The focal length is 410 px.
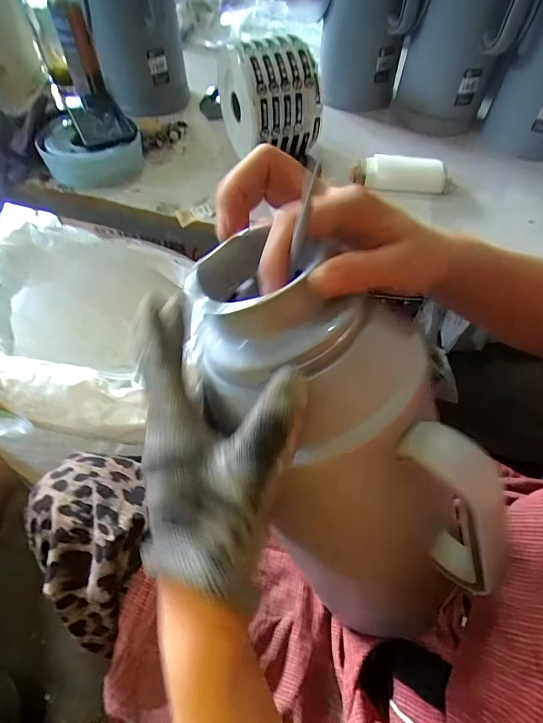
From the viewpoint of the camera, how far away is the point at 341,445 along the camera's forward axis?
0.684 ft

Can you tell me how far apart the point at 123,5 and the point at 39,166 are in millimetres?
281

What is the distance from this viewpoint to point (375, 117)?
0.768 metres

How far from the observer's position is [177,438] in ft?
0.650

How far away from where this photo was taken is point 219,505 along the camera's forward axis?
189 mm

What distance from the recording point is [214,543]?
18.6 centimetres

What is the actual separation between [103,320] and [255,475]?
51.5 cm

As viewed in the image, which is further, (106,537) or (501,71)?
(501,71)

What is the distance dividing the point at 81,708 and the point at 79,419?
571mm

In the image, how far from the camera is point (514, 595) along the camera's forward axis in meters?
0.276

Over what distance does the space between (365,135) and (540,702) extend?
824 mm

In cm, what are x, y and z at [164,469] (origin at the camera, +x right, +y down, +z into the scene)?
(-5.1, 5.2, 19.6)

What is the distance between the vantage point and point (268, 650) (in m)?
0.353

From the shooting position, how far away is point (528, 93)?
2.435 feet

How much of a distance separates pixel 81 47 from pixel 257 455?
89.3cm

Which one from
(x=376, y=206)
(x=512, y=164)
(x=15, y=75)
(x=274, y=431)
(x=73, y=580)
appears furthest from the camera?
(x=15, y=75)

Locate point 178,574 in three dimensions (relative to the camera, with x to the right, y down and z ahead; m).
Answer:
(-0.042, 0.096, 0.184)

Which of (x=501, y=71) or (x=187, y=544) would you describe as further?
(x=501, y=71)

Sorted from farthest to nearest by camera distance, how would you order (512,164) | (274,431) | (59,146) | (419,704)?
(512,164)
(59,146)
(419,704)
(274,431)

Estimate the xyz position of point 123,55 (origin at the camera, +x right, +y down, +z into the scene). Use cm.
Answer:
(-25.8, -53.4, 71.1)

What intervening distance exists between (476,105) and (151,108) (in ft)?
1.983

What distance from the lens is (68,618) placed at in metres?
0.358

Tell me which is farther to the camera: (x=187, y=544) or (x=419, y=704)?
(x=419, y=704)
